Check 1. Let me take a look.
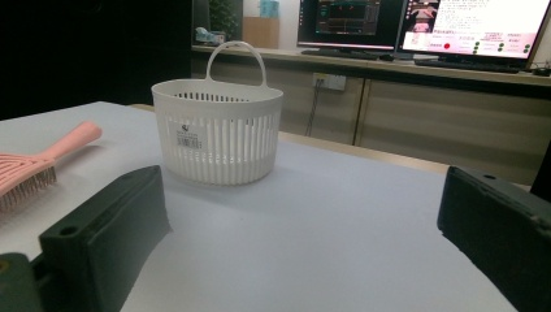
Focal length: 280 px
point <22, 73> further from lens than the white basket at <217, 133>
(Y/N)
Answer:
Y
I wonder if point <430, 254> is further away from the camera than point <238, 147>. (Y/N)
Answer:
N
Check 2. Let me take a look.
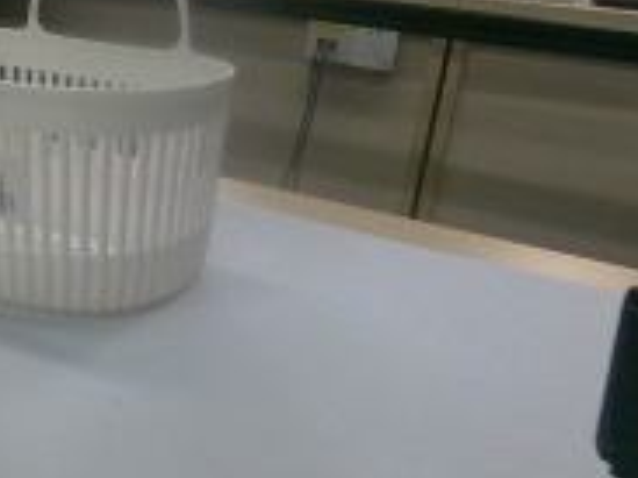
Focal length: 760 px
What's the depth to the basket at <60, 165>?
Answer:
28.3 cm
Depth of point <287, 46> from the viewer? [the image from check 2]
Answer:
151.6 cm
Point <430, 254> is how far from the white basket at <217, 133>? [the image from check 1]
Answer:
22.9 cm
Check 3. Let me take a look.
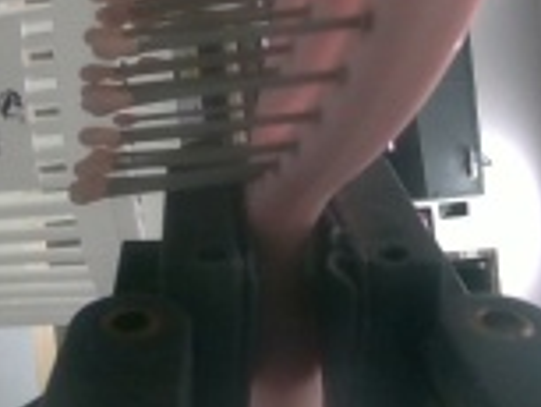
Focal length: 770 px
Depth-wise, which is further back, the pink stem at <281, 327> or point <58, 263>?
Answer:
point <58, 263>
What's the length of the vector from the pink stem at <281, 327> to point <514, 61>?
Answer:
439.3 cm
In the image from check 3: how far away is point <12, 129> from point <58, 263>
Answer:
4.4 cm
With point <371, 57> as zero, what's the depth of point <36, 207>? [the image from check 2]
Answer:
-119.0 cm
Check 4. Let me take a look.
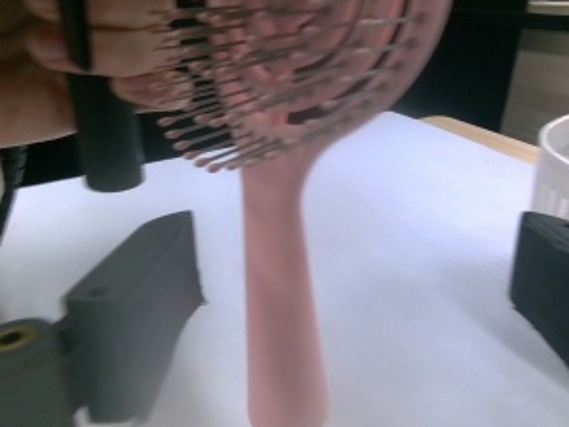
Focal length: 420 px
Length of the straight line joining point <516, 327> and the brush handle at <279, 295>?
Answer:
17.9 cm
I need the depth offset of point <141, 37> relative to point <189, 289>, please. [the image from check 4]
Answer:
5.1 cm
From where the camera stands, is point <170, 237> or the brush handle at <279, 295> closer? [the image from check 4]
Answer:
point <170, 237>
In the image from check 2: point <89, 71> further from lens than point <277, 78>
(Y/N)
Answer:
N
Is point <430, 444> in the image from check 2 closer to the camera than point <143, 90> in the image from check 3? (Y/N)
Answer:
N
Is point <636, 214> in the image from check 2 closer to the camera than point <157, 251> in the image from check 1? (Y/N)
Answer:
N
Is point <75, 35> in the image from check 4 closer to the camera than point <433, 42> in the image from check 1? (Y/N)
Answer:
Y
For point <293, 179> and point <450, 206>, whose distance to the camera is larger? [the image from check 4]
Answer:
point <450, 206>
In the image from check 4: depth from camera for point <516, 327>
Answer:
23.4 cm
